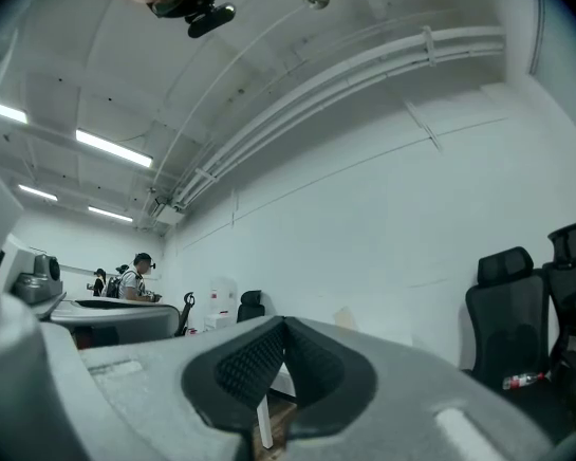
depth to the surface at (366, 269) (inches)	43.9
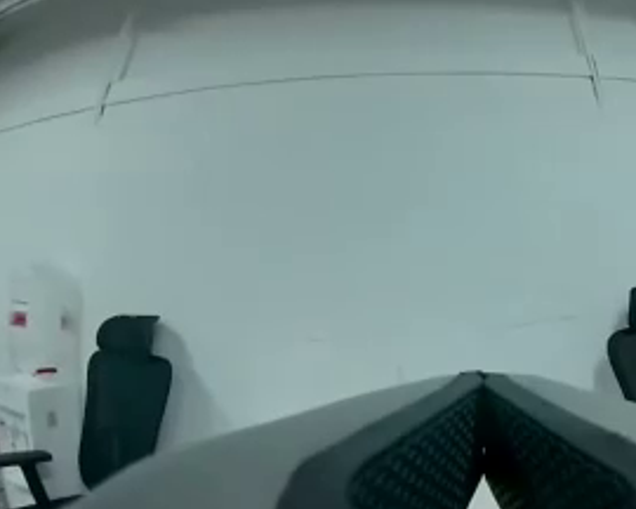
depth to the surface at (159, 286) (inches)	64.3
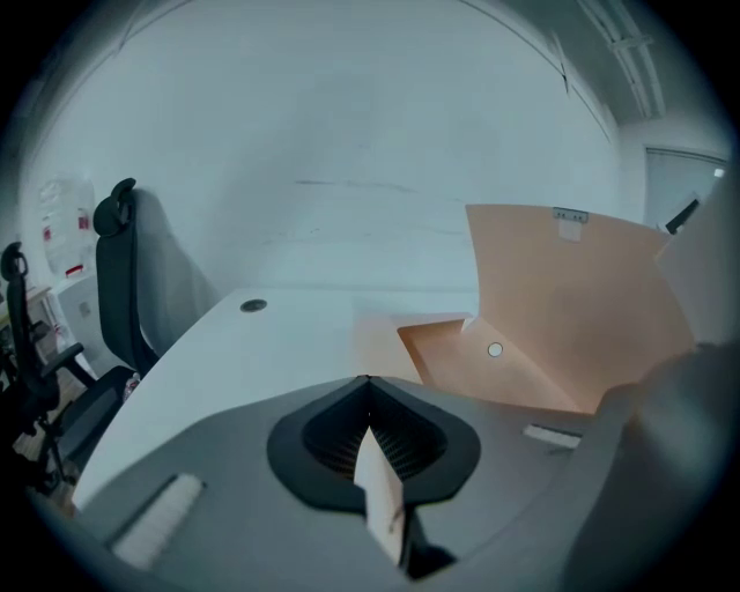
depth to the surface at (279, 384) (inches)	8.9
